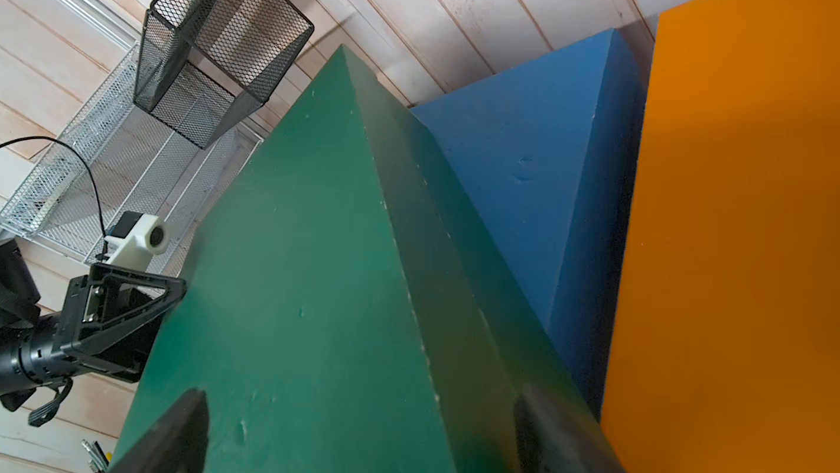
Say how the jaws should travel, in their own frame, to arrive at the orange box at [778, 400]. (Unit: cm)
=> 14.1 right, 3.4 down and 2.9 forward
